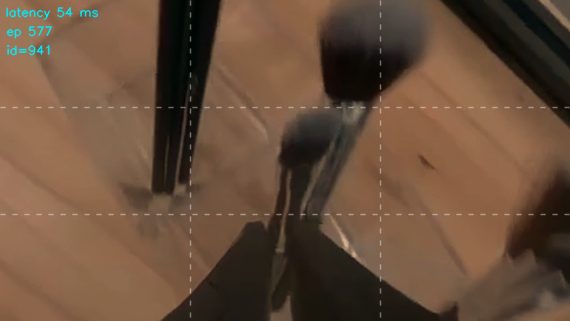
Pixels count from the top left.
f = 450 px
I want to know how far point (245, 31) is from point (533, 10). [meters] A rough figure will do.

About 0.13 m.

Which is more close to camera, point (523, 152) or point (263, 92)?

Point (263, 92).

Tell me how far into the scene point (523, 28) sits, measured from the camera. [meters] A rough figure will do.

About 0.22 m.

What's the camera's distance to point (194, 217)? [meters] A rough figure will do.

About 0.20 m.

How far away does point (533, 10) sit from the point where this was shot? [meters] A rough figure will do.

About 0.22 m.

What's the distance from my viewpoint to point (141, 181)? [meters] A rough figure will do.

About 0.19 m.

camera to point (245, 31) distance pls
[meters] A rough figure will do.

About 0.20 m.

